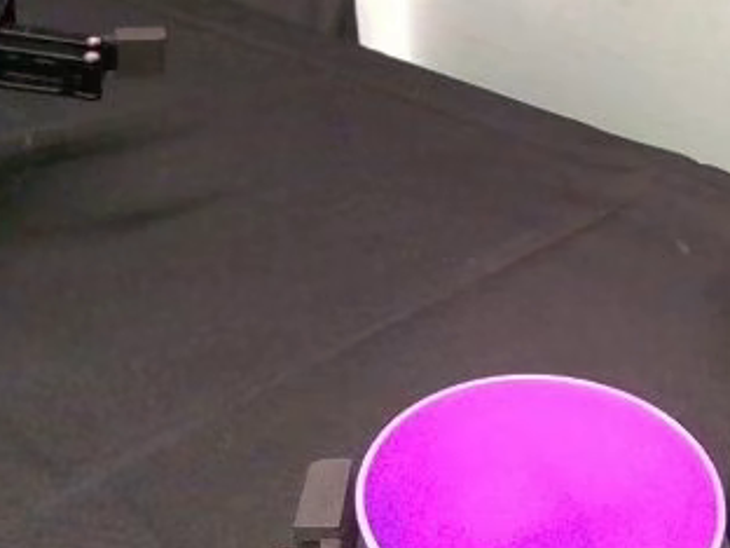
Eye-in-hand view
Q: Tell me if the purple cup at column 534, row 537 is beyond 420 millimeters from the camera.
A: no
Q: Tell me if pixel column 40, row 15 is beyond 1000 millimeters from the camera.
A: no
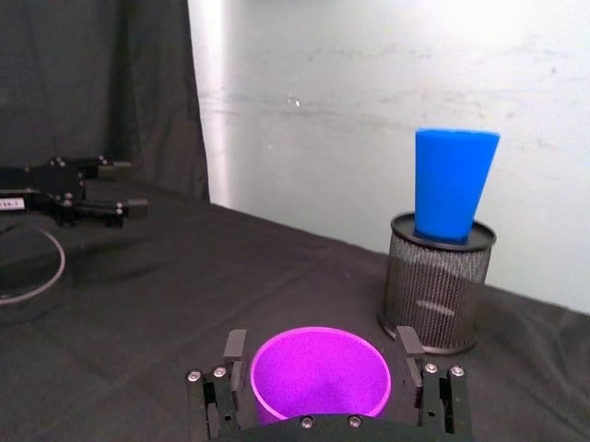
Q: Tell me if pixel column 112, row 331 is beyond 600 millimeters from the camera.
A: no
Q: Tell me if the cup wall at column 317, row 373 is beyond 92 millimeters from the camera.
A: yes
